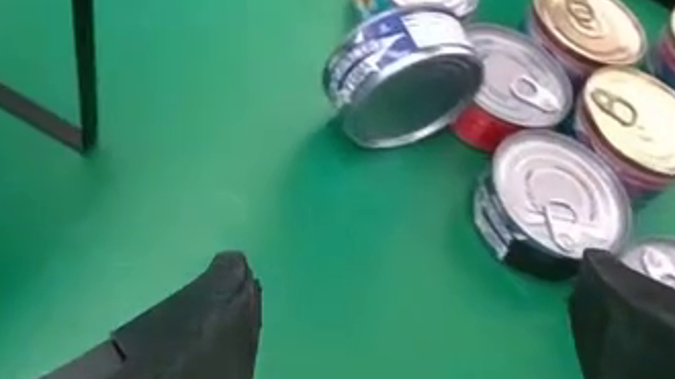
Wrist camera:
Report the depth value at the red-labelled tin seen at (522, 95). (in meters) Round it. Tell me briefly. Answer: 0.41 m, roughly.
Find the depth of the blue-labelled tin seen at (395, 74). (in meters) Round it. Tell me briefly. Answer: About 0.34 m from the camera.
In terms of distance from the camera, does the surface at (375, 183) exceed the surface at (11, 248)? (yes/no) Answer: Yes
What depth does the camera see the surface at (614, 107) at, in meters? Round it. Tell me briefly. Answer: About 0.41 m.
